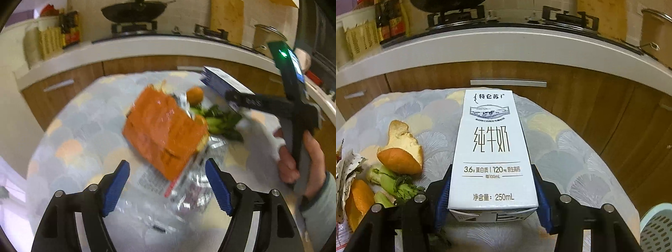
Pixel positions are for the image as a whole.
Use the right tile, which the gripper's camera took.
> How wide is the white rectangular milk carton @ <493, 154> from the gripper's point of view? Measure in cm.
5.3 centimetres
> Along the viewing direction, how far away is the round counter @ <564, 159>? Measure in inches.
6.6 inches
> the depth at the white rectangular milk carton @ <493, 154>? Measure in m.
0.109 metres
